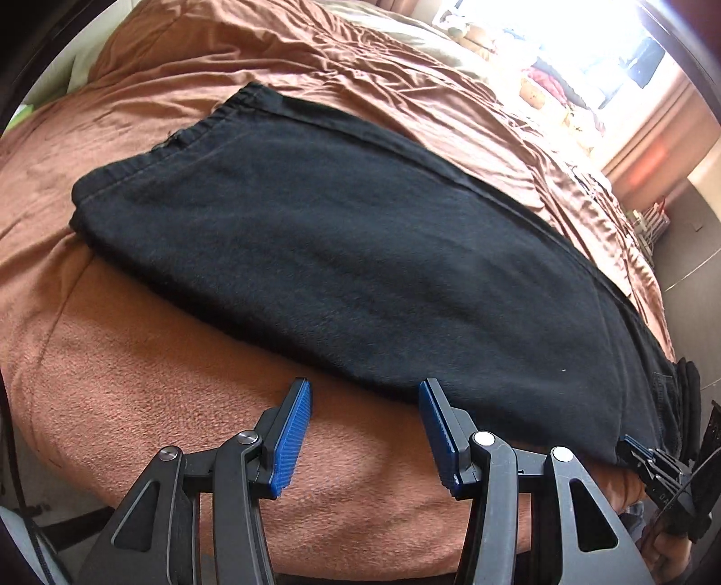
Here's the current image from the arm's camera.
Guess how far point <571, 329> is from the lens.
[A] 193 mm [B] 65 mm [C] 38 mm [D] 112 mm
A
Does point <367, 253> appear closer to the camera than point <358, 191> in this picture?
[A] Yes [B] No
A
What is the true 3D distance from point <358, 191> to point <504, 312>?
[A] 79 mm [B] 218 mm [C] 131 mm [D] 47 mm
C
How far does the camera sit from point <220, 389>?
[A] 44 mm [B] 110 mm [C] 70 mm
B
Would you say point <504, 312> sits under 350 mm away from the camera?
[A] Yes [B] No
A
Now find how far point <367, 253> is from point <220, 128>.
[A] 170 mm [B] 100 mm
A
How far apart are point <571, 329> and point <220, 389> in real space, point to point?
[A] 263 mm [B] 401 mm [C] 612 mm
A
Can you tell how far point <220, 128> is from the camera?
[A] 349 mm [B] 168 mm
B
